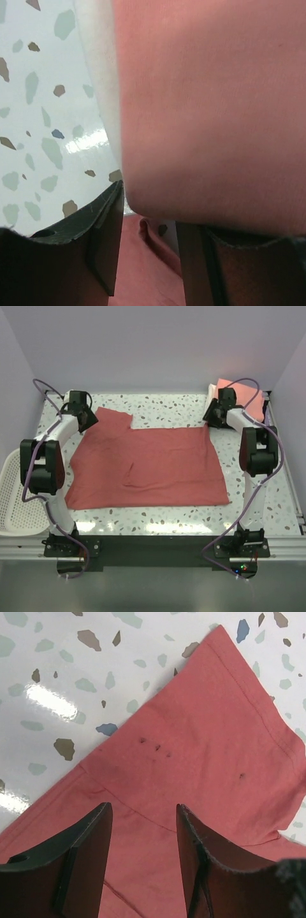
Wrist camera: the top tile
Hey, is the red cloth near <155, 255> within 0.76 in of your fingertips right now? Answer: no
